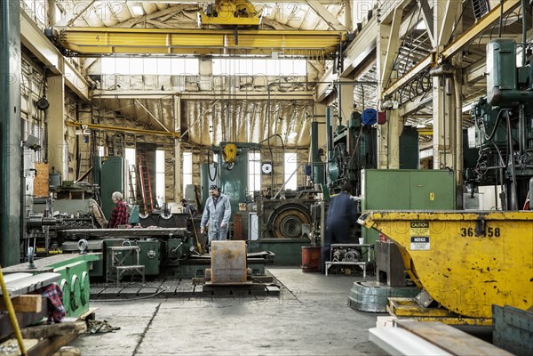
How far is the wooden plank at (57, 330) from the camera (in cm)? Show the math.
Opposite edges: (21, 333), (86, 327)
Actual size ≈ 38.7 cm
Size in pixels = √((86 - 21)² + (333 - 327)²) = 65 px
Focal length ≈ 570 px
Depth = focal length × actual size / size in pixels = 570 × 38.7 / 65 = 339.4 cm
